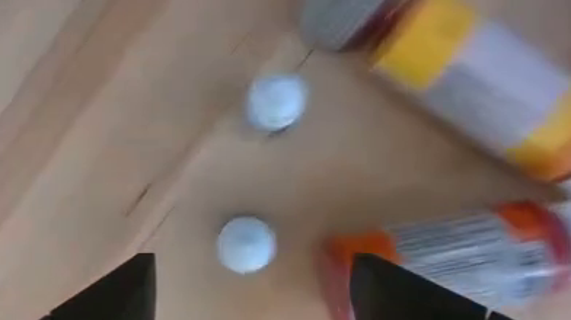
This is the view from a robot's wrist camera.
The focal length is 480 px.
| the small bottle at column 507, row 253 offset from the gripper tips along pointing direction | 3.7cm |
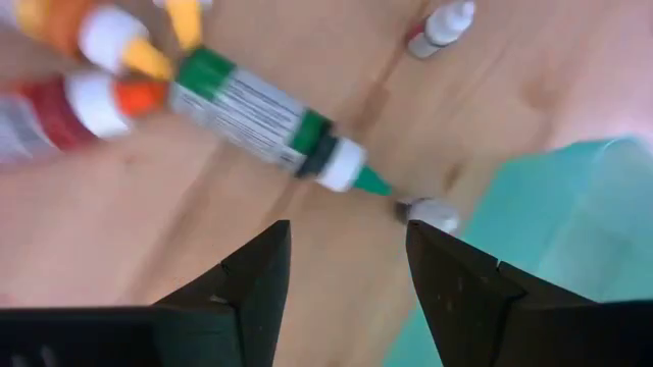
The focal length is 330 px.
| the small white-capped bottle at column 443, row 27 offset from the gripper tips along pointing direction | 8.0cm |
